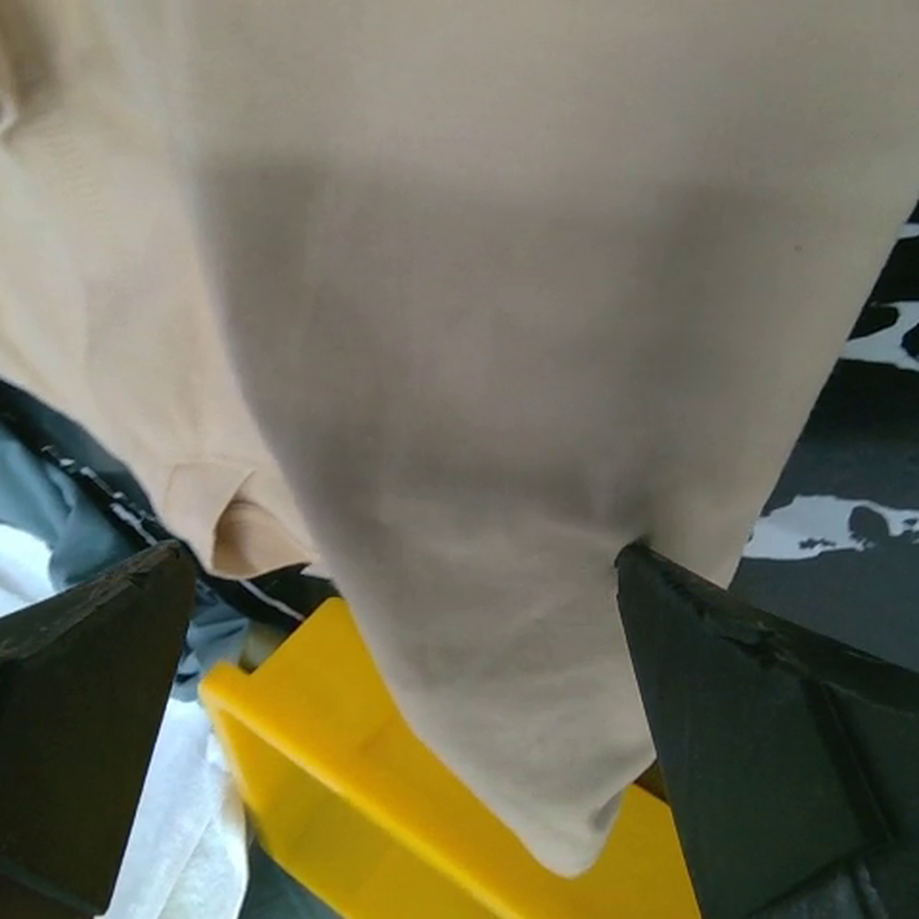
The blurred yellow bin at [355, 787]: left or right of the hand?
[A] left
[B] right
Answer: [A] left
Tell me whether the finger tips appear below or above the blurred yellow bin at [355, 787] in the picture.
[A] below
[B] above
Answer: [B] above
